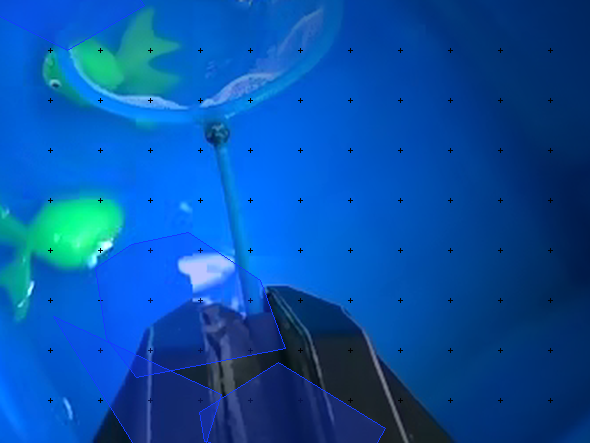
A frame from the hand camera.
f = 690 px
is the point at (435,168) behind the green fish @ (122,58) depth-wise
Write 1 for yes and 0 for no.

1

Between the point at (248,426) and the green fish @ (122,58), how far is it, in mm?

135 mm

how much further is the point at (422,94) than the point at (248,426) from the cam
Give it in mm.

It's 151 mm deeper.

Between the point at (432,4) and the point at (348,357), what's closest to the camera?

The point at (348,357).

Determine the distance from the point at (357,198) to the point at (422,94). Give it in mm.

I get 41 mm.

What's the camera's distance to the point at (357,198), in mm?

Depth: 201 mm.

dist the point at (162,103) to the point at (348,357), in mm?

Somewhere around 119 mm.

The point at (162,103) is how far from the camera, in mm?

Looks like 174 mm.

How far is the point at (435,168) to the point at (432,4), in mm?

About 54 mm, straight-line.

